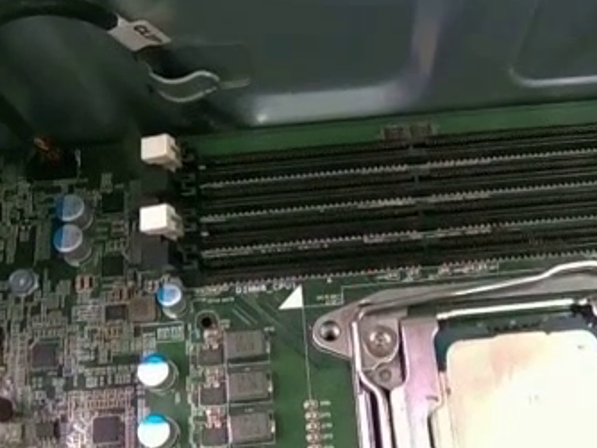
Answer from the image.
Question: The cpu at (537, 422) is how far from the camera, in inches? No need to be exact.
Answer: around 7 inches

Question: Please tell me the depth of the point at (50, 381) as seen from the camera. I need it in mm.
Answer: around 187 millimetres

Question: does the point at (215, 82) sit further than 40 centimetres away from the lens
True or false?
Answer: false

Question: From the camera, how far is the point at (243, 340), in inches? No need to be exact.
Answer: around 7 inches

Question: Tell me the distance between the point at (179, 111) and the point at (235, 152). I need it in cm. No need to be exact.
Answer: around 2 centimetres

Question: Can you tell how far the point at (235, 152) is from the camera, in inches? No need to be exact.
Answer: around 8 inches

